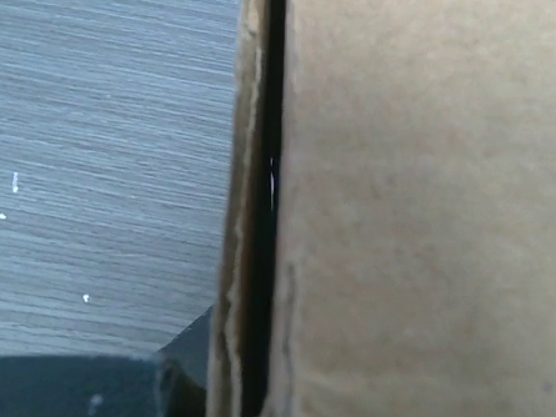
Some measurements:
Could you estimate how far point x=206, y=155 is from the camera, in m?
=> 0.245 m
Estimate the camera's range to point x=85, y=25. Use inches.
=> 10.8 in
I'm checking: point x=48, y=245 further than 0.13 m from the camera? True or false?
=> true
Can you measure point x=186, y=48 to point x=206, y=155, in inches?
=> 2.8 in
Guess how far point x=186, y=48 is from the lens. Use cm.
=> 27.4 cm
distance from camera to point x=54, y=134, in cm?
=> 24.1 cm
